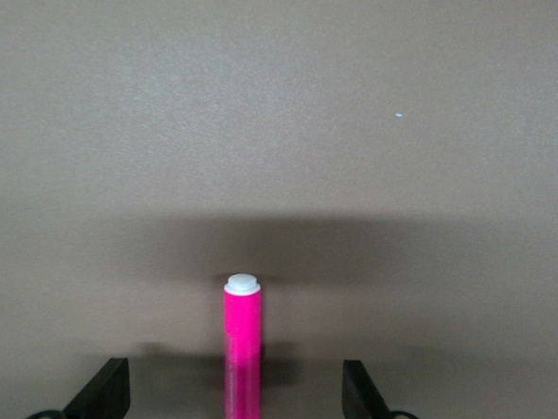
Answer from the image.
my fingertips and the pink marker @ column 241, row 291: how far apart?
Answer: 1.6in
